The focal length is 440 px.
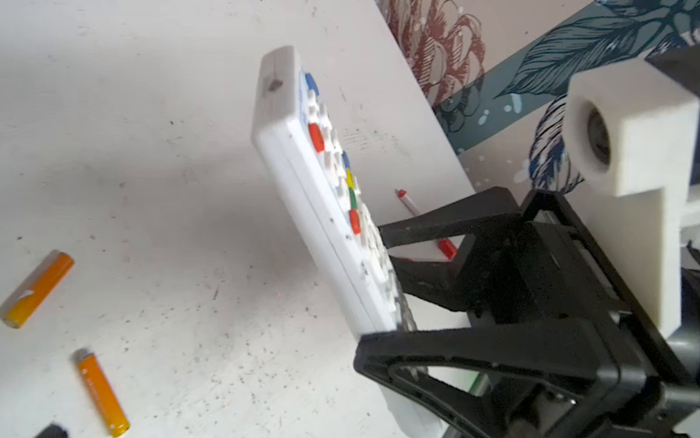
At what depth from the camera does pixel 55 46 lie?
0.276 metres

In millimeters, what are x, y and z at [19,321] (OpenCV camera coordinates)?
(-170, 49, 207)

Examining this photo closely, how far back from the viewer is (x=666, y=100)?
0.133 meters

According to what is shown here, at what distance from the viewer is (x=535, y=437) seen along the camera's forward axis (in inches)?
3.66

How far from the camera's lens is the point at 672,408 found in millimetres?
161

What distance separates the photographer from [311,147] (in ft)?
0.395

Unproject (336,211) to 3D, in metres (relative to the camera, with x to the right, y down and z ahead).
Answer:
(-0.005, -0.003, 0.133)

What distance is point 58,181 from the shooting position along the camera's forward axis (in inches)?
9.85

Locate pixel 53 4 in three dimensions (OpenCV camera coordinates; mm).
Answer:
(-216, -146, 285)

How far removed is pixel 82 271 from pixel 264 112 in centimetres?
19.3

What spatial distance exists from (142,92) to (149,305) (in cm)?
15.4

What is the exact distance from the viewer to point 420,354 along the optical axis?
0.166 metres

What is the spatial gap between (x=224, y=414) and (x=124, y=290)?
0.324 feet

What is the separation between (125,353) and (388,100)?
1.542 ft

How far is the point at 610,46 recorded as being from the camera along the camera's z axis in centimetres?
62.6

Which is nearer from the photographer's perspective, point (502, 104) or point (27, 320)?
point (27, 320)

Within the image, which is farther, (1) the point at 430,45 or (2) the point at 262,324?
(1) the point at 430,45

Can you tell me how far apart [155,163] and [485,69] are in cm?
56.8

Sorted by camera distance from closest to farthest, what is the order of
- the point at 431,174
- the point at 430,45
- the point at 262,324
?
1. the point at 262,324
2. the point at 431,174
3. the point at 430,45

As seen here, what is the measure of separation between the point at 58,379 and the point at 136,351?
44 millimetres

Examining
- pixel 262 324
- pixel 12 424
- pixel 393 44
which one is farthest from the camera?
pixel 393 44

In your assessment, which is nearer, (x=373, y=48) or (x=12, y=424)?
(x=12, y=424)

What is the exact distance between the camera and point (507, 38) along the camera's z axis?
0.687 meters
